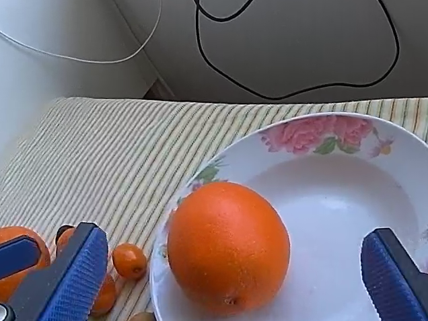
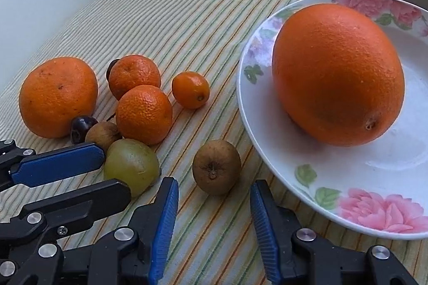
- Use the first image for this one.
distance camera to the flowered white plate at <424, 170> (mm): 209
